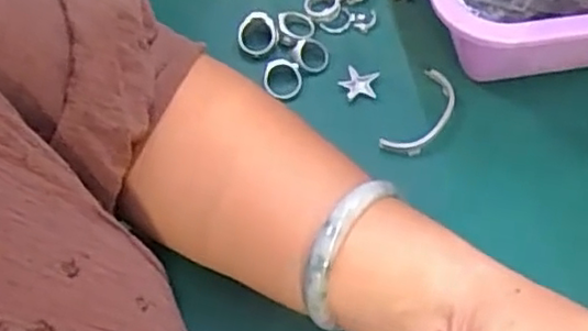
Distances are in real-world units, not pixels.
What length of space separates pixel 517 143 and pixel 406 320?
184 millimetres

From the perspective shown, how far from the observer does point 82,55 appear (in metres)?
0.284

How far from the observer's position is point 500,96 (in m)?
0.434

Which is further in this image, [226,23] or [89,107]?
[226,23]

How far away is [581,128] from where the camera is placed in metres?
0.415

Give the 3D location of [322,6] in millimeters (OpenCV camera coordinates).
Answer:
(19, -105, 463)

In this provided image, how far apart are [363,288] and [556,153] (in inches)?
7.43

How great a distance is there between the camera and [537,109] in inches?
16.78

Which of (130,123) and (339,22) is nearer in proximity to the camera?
(130,123)

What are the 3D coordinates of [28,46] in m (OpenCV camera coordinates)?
(-0.099, -0.044, 0.270)

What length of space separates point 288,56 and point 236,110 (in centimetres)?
12.5

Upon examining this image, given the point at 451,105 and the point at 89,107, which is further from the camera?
the point at 451,105

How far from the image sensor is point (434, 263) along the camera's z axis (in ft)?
0.884

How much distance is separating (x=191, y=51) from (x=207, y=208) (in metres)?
0.084

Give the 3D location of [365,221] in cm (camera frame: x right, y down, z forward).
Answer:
(2.9, 2.3, 28.6)

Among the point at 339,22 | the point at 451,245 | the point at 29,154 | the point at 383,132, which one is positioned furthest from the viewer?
the point at 339,22

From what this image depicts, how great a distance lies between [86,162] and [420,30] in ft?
0.816

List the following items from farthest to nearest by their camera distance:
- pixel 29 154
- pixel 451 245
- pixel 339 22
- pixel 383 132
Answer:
pixel 339 22
pixel 383 132
pixel 451 245
pixel 29 154

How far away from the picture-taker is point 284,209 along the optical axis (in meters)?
0.293

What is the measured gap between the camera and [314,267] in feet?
0.933

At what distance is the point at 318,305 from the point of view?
291 millimetres

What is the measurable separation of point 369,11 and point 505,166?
0.458 ft

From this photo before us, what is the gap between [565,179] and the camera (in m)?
0.399
